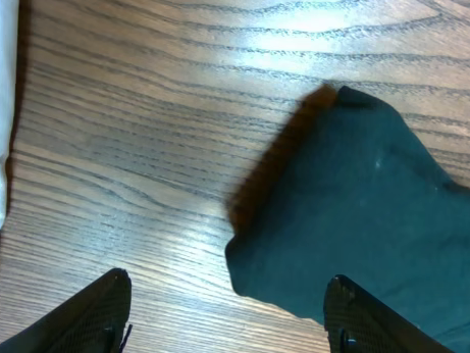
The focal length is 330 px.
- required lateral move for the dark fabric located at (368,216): Right
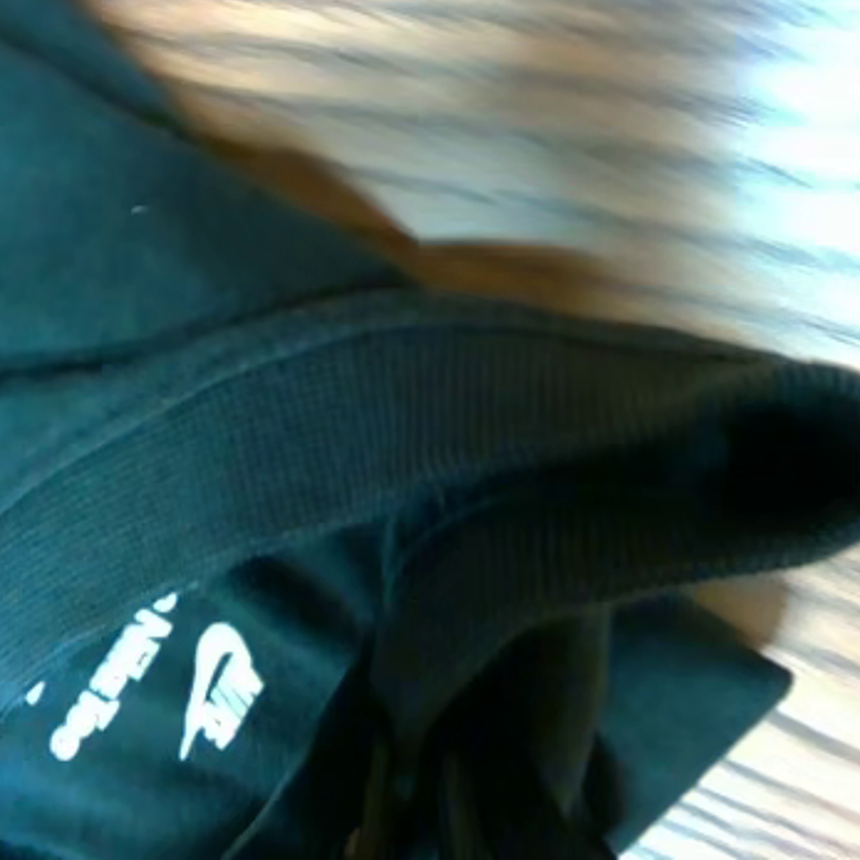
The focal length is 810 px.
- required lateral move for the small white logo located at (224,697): Left
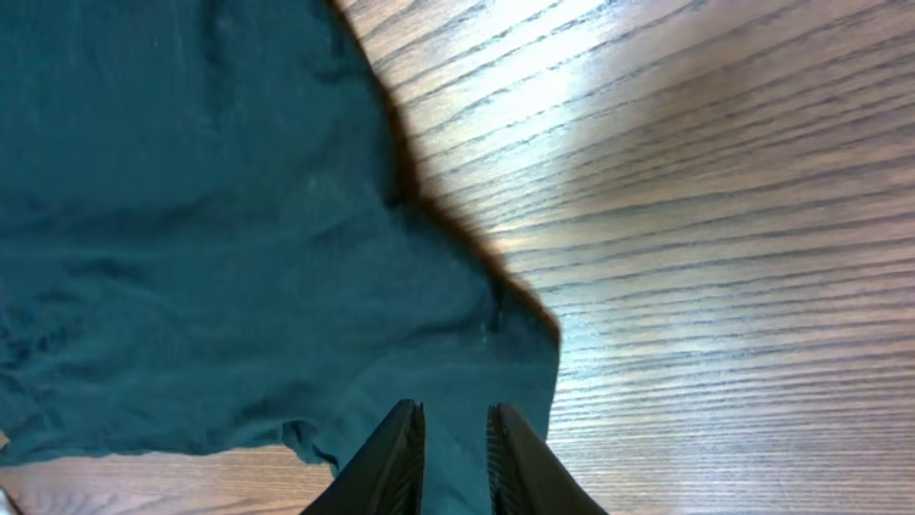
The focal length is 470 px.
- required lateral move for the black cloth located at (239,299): Left
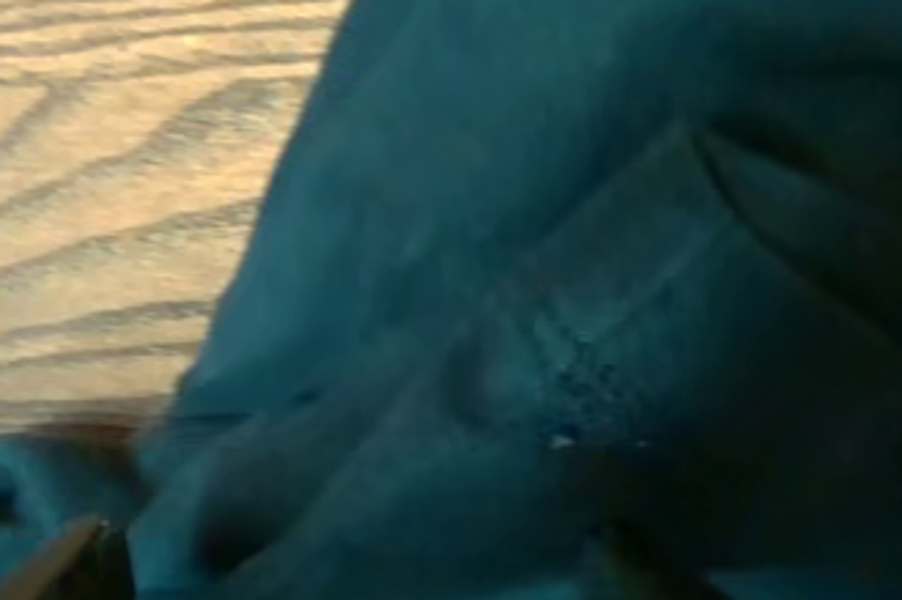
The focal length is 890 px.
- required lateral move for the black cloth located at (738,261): Right
